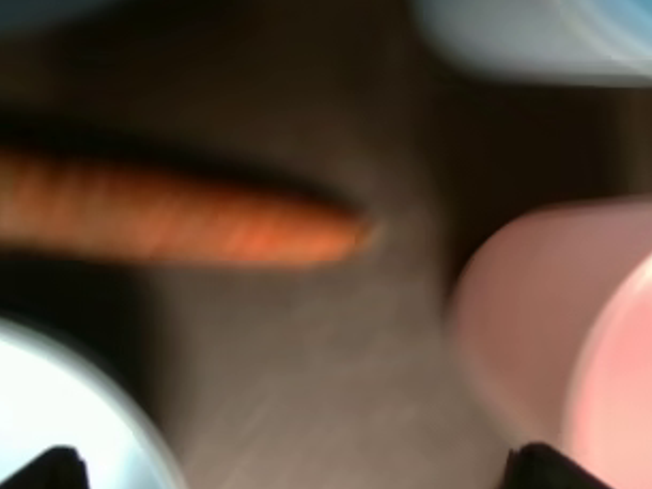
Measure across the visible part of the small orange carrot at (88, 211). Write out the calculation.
Actual size ~ 2.3 cm
Edge pixels: (85, 256), (92, 161)
Size in the image = sqrt((92 - 85)**2 + (256 - 161)**2) = 95 px
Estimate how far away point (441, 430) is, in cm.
20.2
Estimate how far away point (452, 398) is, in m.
0.201
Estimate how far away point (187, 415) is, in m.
0.190
